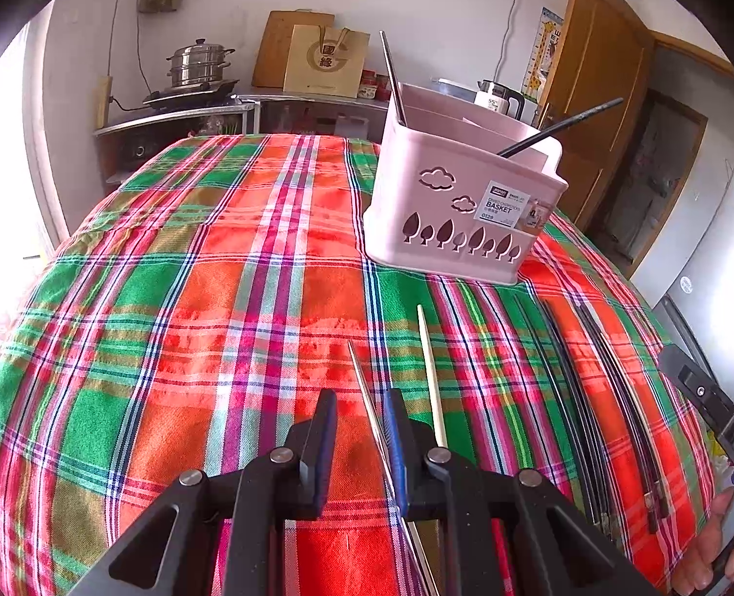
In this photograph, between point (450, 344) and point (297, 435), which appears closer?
point (297, 435)

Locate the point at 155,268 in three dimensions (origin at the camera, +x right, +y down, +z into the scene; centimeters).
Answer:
(-15.9, -2.5, 18.5)

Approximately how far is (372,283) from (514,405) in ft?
0.41

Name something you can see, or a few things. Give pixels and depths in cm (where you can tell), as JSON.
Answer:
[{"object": "silver chopstick", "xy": [367, 398], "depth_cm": 15.0}, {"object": "pink basket", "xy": [460, 213], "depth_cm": 21.1}, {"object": "metal chopstick", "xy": [391, 72]}, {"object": "black chopstick", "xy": [561, 124], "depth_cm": 14.4}, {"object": "pale wooden chopstick", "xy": [430, 369], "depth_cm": 16.7}]

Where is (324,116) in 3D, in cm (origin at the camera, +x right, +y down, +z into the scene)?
(-19.8, -86.1, 122.5)

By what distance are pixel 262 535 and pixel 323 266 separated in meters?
0.19

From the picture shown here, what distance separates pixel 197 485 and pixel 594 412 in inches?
9.73

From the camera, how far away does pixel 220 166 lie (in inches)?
13.38

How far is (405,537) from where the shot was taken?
10.1 cm

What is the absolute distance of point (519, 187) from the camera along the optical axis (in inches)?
7.60

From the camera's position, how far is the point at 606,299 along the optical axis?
0.28 meters

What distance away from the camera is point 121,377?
0.406ft

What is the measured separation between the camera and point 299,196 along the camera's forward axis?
0.29m

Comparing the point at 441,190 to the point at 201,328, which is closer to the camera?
the point at 201,328

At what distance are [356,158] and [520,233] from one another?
11.81 inches

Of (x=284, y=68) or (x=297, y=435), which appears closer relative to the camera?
(x=297, y=435)

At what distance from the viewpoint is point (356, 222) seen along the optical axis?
272 millimetres

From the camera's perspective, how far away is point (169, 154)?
360mm
